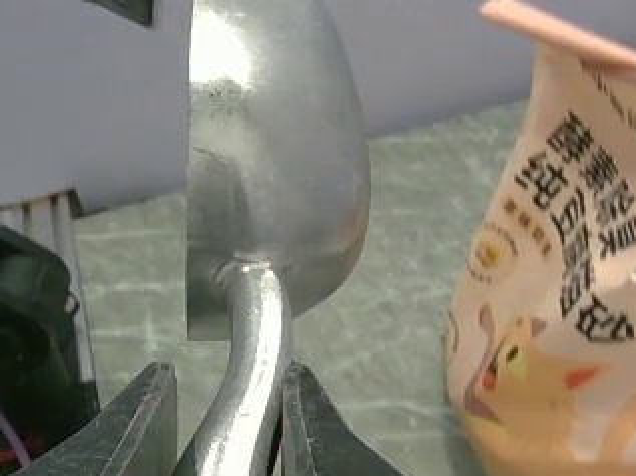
Question: How far is pixel (3, 462) from me, looking through this camera?
Answer: 54.6 centimeters

Question: Depth comparison between pixel (350, 328) and pixel (506, 53): which is farther?
Answer: pixel (506, 53)

Question: Of the two, pixel (221, 294) and pixel (492, 89), which is closest to the camera?
Answer: pixel (221, 294)

Question: Calculate the distance from pixel (221, 294) to pixel (350, 328).
Answer: 49.2 centimeters

Question: what is distance of pixel (622, 5) to the camera
Answer: 92.5 centimeters

Question: Judge whether pixel (111, 316) lies more than 130 centimeters away from the camera. Return a boolean.
Answer: false

